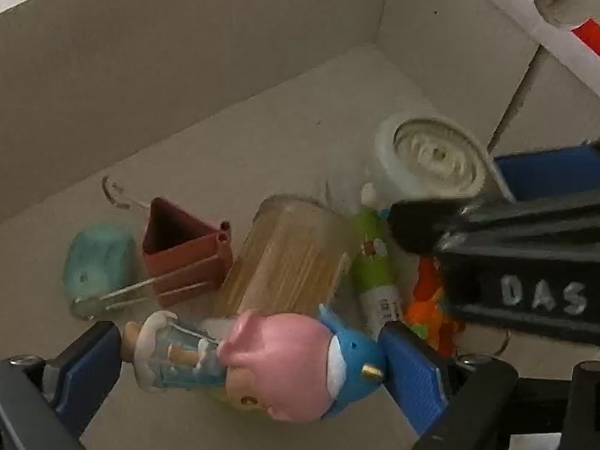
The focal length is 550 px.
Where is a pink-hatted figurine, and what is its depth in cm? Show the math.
Location: (298, 368)
Endpoints: (134, 368), (385, 363)
Size in pixels = √((385 - 134)² + (368 - 363)²) = 251 px
Real size ≈ 6.3 cm
Depth = focal length × real size / size in pixels = 550 × 6.3 / 251 = 13.8 cm
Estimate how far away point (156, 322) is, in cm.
13.9
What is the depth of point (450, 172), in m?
0.191
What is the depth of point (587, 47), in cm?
18.5
